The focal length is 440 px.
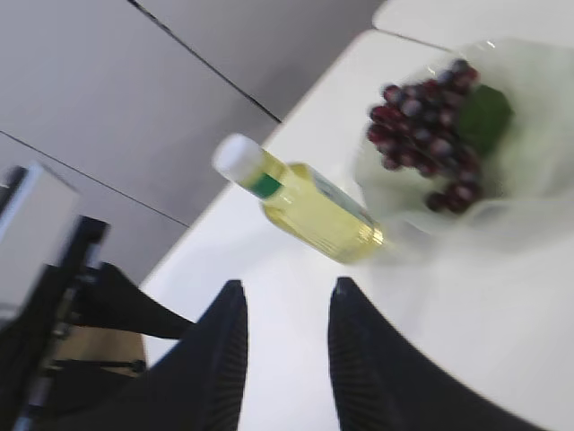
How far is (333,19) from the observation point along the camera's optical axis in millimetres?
1034

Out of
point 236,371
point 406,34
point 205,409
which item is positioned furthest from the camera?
point 406,34

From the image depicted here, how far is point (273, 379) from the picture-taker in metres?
0.496

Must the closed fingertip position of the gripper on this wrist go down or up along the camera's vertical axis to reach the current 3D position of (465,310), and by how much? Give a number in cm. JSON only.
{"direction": "down", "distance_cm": 7.2}

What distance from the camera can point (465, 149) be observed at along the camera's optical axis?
1.404 ft

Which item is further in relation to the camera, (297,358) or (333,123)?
(333,123)

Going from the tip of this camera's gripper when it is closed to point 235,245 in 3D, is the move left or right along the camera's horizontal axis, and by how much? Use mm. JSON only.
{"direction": "left", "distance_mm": 81}

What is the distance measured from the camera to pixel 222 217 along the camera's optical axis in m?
0.742

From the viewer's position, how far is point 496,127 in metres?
0.437

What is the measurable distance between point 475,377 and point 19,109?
0.978m

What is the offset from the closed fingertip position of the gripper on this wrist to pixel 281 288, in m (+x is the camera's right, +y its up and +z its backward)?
(-0.009, -0.089, -0.437)

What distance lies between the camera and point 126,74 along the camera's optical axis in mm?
958

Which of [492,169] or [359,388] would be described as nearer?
[359,388]

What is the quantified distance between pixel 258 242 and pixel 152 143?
0.550 meters

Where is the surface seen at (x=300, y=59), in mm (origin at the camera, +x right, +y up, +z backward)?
(29, 334, -1065)

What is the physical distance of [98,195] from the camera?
1.097m

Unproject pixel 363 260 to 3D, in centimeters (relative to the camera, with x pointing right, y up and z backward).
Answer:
(8.3, -6.9, -48.8)

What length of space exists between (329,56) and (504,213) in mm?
775

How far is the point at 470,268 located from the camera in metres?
0.400

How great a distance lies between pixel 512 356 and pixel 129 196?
976 millimetres

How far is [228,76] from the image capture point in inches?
40.73

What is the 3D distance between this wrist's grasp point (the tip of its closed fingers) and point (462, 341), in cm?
30.8

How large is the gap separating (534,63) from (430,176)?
0.451ft

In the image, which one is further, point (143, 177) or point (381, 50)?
point (143, 177)

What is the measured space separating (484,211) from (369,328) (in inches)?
14.57

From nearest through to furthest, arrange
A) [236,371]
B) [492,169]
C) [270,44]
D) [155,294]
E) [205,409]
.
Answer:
[205,409] → [236,371] → [492,169] → [155,294] → [270,44]

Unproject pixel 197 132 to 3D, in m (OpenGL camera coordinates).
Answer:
(-0.224, 0.162, -1.084)
